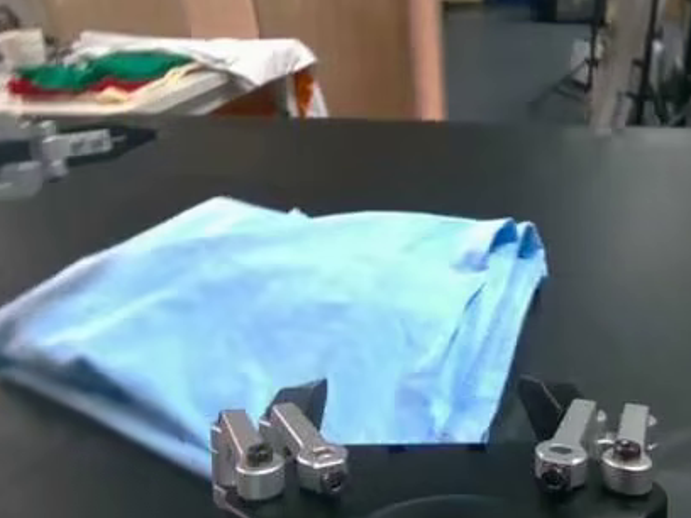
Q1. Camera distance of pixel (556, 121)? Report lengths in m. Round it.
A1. Approx. 3.0 meters.

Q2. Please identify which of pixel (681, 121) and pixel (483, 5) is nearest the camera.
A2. Pixel (681, 121).

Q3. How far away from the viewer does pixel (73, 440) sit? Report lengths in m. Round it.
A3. Approx. 0.3 meters.

